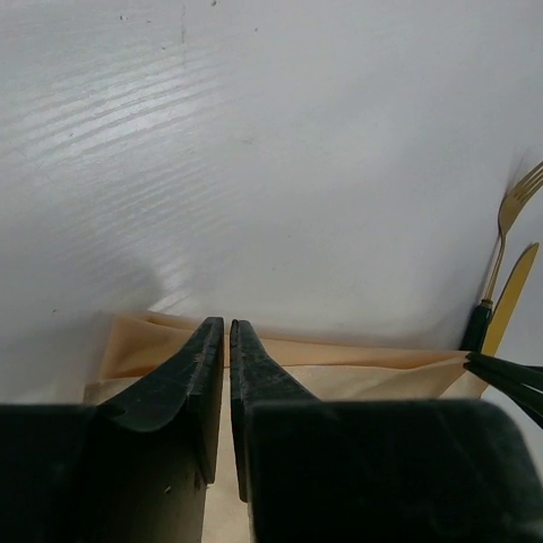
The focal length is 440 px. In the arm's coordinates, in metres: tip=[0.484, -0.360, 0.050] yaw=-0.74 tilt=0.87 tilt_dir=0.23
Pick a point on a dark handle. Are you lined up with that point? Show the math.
Dark handle: pixel (479, 322)
Going straight down, the gripper lands at: (186, 306)
Offset right in the image ≈ 0.214 m
Offset up in the image ≈ -0.044 m
Image right, in the arm's axes = (cos(yaw), sin(yaw)) = (cos(-0.74), sin(-0.74)) = (0.738, -0.674)
Image up, in the arm's axes = (-sin(yaw), cos(yaw)) = (0.674, 0.738)
Move = offset right × image right + offset up × image up = 0.214 × (0.738, -0.674) + (-0.044) × (0.674, 0.738) = (0.128, -0.177) m
New position = tip + move = (0.484, -0.360) + (0.128, -0.177) = (0.612, -0.537) m
Length of the move = √(0.128² + (-0.177)²) = 0.218 m
Lined up (within 0.02 m)? 0.218 ≥ 0.02, so no
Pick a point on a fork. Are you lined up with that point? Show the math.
Fork: pixel (539, 175)
Going straight down, the gripper lands at: (186, 306)
Offset right in the image ≈ 0.256 m
Offset up in the image ≈ 0.052 m
Image right, in the arm's axes = (cos(yaw), sin(yaw)) = (cos(-0.74), sin(-0.74)) = (0.738, -0.674)
Image up, in the arm's axes = (-sin(yaw), cos(yaw)) = (0.674, 0.738)
Move = offset right × image right + offset up × image up = 0.256 × (0.738, -0.674) + 0.052 × (0.674, 0.738) = (0.224, -0.134) m
New position = tip + move = (0.484, -0.360) + (0.224, -0.134) = (0.708, -0.494) m
Length of the move = √(0.224² + (-0.134)²) = 0.261 m
Lined up (within 0.02 m)? 0.261 ≥ 0.02, so no
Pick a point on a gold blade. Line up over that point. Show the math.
Gold blade: pixel (516, 282)
Going straight down, the gripper lands at: (186, 306)
Offset right in the image ≈ 0.262 m
Offset up in the image ≈ -0.023 m, after correcting for the viewing angle (in raw pixels, the point is above the landing spot)
Image right, in the arm's axes = (cos(yaw), sin(yaw)) = (cos(-0.74), sin(-0.74)) = (0.738, -0.674)
Image up, in the arm's axes = (-sin(yaw), cos(yaw)) = (0.674, 0.738)
Move = offset right × image right + offset up × image up = 0.262 × (0.738, -0.674) + (-0.023) × (0.674, 0.738) = (0.178, -0.194) m
New position = tip + move = (0.484, -0.360) + (0.178, -0.194) = (0.662, -0.554) m
Length of the move = √(0.178² + (-0.194)²) = 0.263 m
Lined up before moving (within 0.02 m)? 0.263 ≥ 0.02, so no
